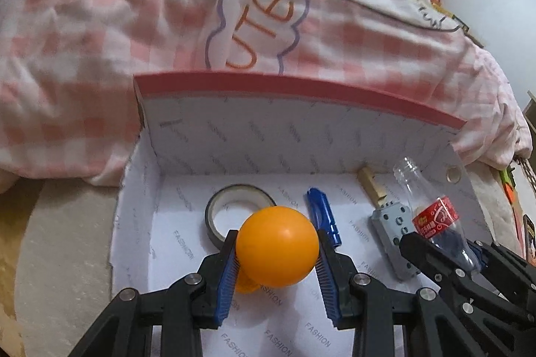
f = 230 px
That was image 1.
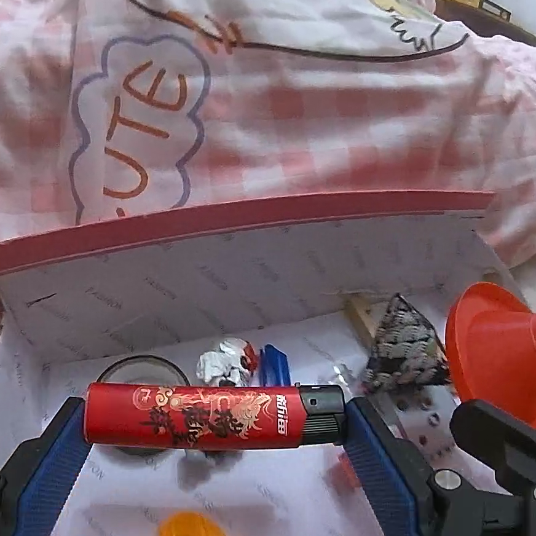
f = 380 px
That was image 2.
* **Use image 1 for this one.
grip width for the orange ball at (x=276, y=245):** 0.038 meters.
